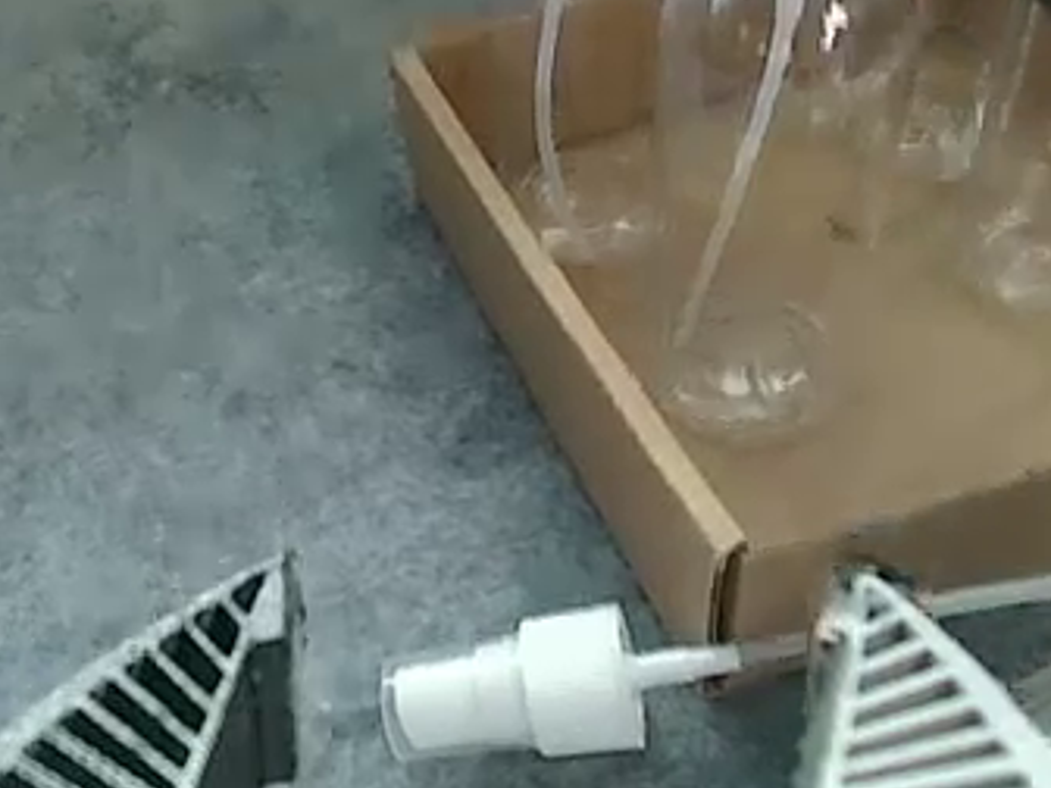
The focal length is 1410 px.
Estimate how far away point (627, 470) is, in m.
0.24
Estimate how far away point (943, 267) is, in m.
0.30
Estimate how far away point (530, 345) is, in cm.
27.4
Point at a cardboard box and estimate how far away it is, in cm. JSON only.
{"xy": [933, 442], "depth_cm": 26.9}
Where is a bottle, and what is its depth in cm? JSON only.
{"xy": [792, 14], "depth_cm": 21.8}
